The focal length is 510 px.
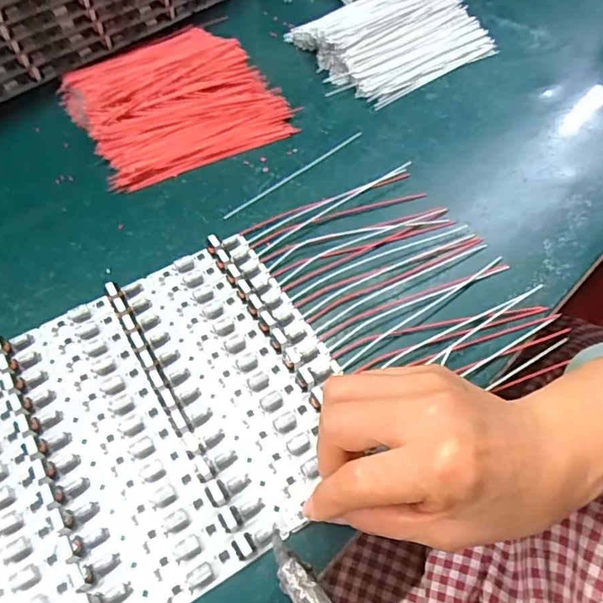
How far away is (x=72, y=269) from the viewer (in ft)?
1.17

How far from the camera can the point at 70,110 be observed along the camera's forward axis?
17.34 inches

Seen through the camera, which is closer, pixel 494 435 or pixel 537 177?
pixel 494 435

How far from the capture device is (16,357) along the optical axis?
0.32 meters

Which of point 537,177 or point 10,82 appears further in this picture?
point 10,82

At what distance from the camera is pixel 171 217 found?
38.4 centimetres

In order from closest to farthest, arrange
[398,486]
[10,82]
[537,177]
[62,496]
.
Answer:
1. [398,486]
2. [62,496]
3. [537,177]
4. [10,82]

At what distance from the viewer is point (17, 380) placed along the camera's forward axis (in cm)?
30.3

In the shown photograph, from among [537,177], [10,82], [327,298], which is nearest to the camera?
[327,298]

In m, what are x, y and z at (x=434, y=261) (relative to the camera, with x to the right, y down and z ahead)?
(0.093, -0.028, 0.358)

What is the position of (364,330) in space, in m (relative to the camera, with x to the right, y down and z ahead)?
(0.041, 0.019, 0.329)

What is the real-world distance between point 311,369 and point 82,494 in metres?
0.14

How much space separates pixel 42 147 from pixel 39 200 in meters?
0.06

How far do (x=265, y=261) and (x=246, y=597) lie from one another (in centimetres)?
20.6

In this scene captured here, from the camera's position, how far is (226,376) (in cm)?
31.1

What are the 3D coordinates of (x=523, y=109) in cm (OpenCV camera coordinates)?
(19.0, -16.4, 44.2)

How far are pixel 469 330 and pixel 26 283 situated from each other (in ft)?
0.98

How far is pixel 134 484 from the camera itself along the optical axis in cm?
27.7

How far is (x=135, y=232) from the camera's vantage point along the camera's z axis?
37.5cm

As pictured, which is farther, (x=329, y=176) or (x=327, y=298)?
(x=329, y=176)

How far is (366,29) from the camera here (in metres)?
0.47

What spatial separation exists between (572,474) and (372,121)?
32.0 centimetres

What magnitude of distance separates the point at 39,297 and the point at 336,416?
0.23 meters
